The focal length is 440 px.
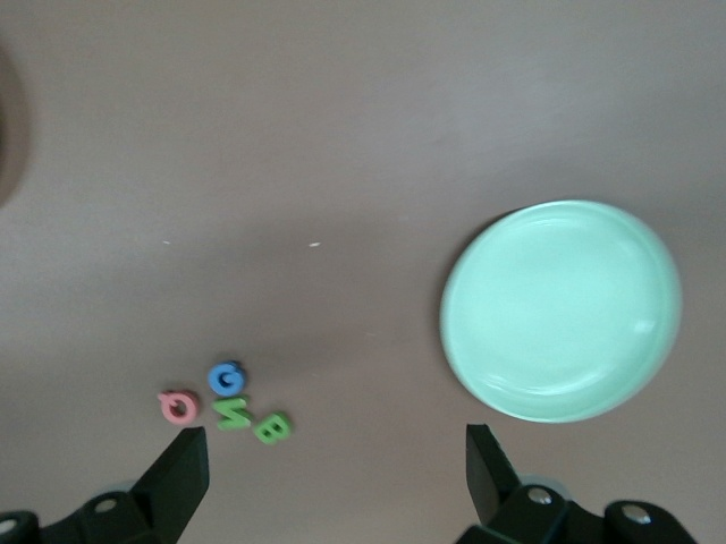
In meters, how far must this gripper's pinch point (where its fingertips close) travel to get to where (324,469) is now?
0.30

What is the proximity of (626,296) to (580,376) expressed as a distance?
0.08 m

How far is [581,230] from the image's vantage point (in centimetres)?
37.8

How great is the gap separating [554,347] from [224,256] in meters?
0.31

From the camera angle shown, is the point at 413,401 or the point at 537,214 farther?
the point at 413,401

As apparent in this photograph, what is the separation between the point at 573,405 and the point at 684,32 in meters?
0.33

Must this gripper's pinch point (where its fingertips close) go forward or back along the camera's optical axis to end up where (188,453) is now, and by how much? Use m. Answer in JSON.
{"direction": "back", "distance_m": 0.032}

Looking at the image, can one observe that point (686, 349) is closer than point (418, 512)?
Yes

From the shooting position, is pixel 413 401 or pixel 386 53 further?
pixel 413 401

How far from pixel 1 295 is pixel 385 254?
0.36 meters

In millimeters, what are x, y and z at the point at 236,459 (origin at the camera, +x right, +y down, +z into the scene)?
(-129, 185, 435)

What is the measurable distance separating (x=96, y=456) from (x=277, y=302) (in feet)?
0.82

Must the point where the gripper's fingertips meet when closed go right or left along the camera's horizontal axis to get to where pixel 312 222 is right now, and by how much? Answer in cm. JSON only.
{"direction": "left", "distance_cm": 3.6}

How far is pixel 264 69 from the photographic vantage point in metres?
0.36

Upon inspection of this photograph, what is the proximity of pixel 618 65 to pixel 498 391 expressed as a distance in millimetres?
295

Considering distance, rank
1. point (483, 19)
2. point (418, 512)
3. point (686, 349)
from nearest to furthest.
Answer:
1. point (483, 19)
2. point (686, 349)
3. point (418, 512)

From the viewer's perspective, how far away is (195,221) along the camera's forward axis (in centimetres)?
38.8

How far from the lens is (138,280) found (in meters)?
0.40

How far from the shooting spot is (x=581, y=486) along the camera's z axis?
0.43 metres

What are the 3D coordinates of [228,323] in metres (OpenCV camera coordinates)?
(-0.127, 0.046, 0.406)

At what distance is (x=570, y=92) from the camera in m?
0.36

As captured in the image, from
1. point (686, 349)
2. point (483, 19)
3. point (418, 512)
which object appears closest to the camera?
point (483, 19)

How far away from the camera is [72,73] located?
0.36 metres

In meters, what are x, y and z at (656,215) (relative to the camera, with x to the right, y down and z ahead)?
(0.254, -0.051, 0.380)

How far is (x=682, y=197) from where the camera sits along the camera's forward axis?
37.6cm

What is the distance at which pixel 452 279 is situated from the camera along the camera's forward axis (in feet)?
1.21

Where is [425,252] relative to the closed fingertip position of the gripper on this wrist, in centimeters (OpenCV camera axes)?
(6.4, -7.9, 22.6)
